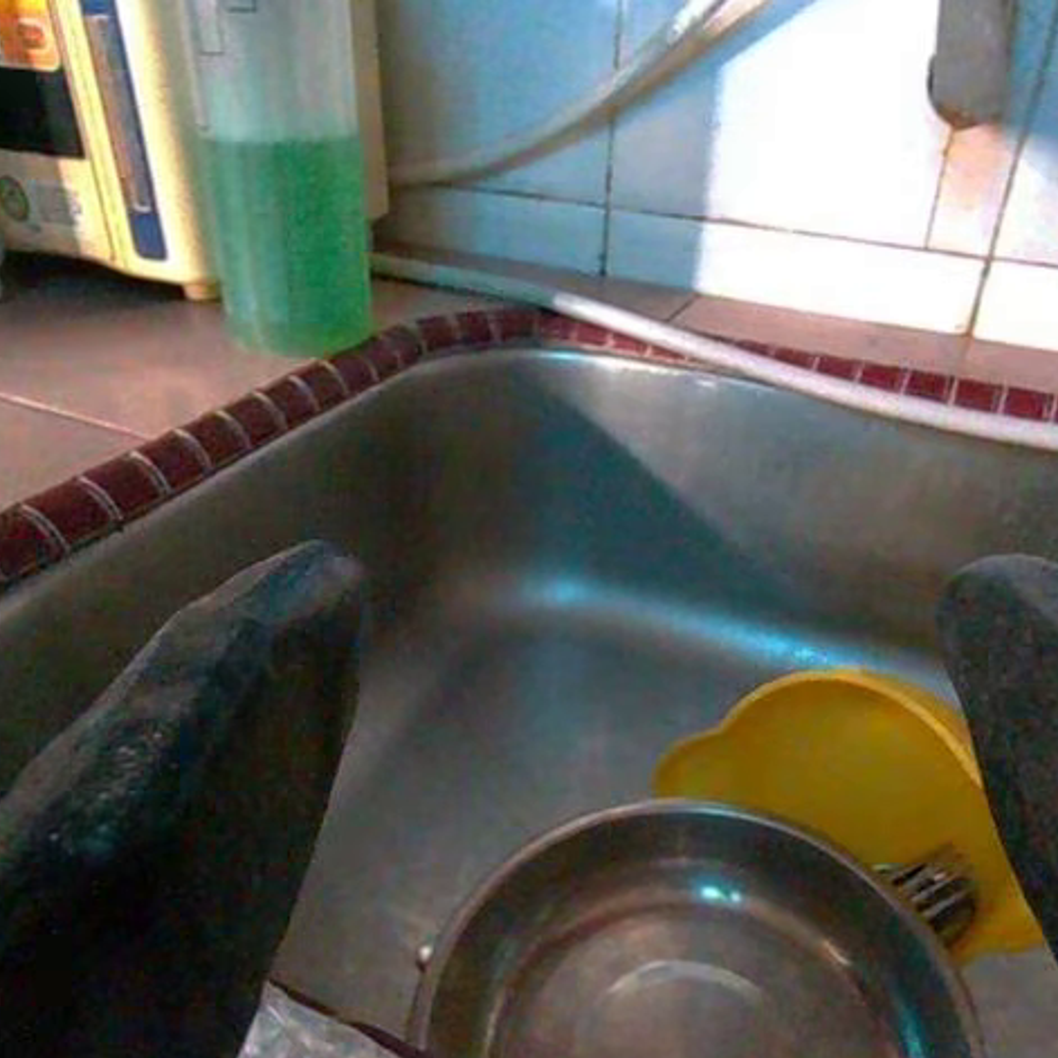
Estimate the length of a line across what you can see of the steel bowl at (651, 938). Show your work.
Actual size ≈ 16.1 cm
Edges: (443, 938), (937, 938)
Size in the image = 937 − 443 = 494 px
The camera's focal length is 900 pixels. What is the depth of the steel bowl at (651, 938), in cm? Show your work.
Depth = focal length × actual size ÷ size in the image = 900 × 16.1 ÷ 494 = 29.3 cm
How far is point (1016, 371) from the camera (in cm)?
40.1
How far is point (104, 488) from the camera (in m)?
0.277
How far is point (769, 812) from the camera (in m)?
0.326
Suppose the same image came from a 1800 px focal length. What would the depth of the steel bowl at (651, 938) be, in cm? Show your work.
Depth = focal length × actual size ÷ size in the image = 1800 × 16.1 ÷ 494 = 58.7 cm
